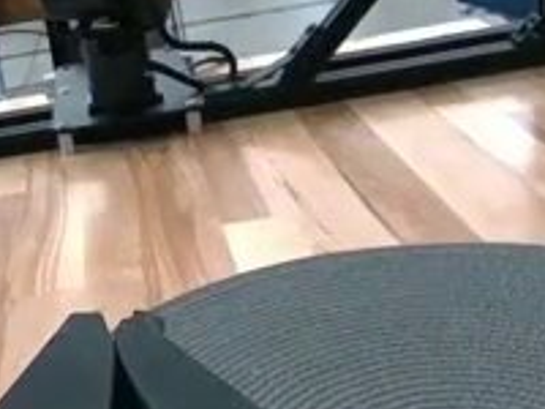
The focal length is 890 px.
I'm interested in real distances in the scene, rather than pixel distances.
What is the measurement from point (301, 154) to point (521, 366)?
0.301 m

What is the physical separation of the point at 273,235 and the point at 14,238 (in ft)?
0.574

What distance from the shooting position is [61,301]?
19.75 inches

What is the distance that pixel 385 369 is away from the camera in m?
0.412

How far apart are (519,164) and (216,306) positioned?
0.817ft

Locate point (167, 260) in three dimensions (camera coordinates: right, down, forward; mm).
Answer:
(-64, 34, 535)

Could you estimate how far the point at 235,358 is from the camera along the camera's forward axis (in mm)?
425

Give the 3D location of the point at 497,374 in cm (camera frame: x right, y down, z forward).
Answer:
(9.0, 7.1, 40.3)

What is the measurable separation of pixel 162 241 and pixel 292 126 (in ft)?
0.700

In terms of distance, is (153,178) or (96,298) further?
(153,178)

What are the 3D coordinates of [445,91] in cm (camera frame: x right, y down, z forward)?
(13.3, -9.2, 77.6)

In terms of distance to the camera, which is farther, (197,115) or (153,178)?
(197,115)

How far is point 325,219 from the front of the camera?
57.0cm

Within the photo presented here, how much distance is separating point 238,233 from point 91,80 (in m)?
0.252

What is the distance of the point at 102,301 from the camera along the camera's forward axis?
1.634ft

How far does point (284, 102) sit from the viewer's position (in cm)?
77.4

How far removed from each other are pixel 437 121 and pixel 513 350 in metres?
0.315

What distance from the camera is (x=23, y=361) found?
44.4 centimetres

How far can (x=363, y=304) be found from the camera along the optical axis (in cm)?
46.7

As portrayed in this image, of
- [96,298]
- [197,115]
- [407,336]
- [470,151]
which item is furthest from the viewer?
[197,115]

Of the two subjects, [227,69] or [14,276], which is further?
[227,69]

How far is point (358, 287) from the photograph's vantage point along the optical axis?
48.3cm

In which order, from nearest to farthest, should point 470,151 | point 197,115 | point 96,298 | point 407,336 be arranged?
point 407,336 → point 96,298 → point 470,151 → point 197,115
